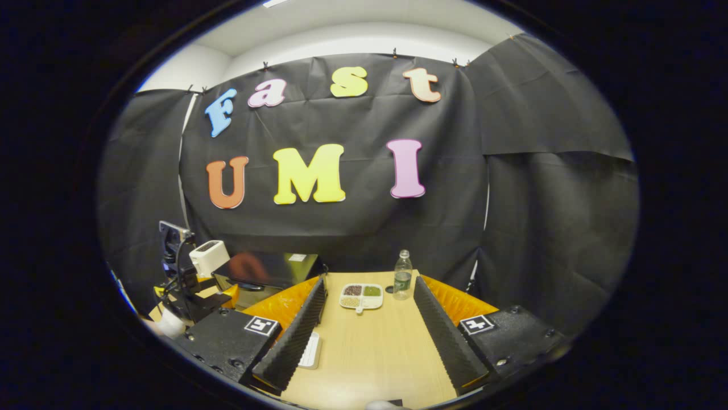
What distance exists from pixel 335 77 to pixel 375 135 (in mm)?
441

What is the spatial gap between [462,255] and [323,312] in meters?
0.75

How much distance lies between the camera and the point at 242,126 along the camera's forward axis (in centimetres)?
70.1

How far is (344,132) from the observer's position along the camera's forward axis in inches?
30.12

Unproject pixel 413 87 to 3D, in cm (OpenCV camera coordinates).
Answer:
(24.3, -68.5, 70.3)

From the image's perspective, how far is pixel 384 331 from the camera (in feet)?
1.38

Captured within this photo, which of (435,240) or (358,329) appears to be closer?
(358,329)

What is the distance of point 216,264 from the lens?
2.125 ft

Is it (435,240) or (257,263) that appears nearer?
(257,263)

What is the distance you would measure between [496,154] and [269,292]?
1070 mm

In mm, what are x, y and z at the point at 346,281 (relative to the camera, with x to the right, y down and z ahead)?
(-75, 340, 700)

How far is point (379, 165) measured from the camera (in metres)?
0.78

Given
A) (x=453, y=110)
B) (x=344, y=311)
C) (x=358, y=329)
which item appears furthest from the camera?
(x=453, y=110)

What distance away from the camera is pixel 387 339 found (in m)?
0.39

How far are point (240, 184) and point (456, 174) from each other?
1.05 metres

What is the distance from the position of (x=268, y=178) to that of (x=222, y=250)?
49.3 centimetres

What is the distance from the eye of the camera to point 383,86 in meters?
0.71

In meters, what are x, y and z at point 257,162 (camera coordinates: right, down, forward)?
(-0.515, -0.249, 0.746)

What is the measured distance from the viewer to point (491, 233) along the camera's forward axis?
29.48 inches

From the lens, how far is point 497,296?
0.62 metres

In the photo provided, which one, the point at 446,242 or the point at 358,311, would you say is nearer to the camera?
the point at 358,311

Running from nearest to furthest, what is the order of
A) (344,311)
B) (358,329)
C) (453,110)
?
1. (358,329)
2. (344,311)
3. (453,110)

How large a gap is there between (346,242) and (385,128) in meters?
0.62
